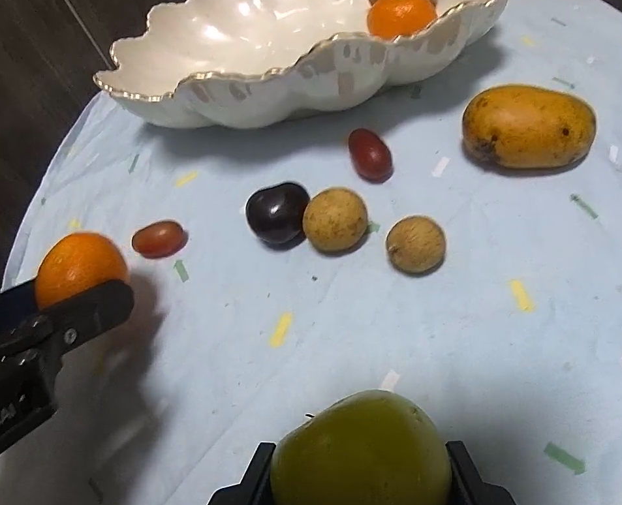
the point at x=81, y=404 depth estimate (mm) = 167
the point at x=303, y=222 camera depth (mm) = 169
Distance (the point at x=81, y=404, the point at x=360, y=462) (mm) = 158
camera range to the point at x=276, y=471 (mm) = 87
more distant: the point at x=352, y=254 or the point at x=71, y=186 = point at x=71, y=186
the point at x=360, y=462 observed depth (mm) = 77
